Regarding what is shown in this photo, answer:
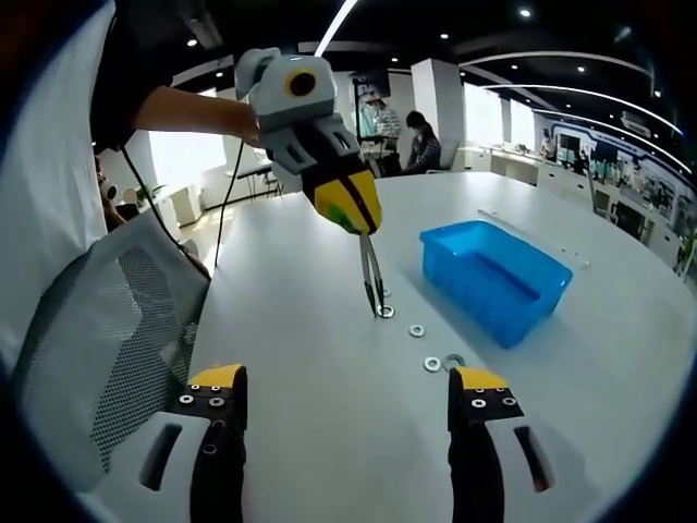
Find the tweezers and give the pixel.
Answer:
[370,274]

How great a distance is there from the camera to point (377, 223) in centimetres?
16.4

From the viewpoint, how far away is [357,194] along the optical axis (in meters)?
0.167

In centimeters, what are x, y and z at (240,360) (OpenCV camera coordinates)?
(-10.5, 9.0, 19.1)

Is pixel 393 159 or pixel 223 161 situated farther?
pixel 223 161

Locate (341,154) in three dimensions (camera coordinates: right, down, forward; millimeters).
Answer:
(-7, -93, 175)

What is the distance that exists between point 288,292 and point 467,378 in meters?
0.223

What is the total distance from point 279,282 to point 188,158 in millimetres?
4669

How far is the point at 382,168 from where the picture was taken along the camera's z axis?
2.313 meters

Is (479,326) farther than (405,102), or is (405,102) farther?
(405,102)

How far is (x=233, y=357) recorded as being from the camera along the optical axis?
19.4 cm

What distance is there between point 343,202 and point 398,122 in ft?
8.432

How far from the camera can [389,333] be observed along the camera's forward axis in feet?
0.685

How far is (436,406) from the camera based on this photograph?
139 mm

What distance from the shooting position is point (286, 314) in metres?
0.245

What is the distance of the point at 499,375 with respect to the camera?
0.148 m

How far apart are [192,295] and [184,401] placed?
23.9cm

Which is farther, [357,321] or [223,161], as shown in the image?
[223,161]
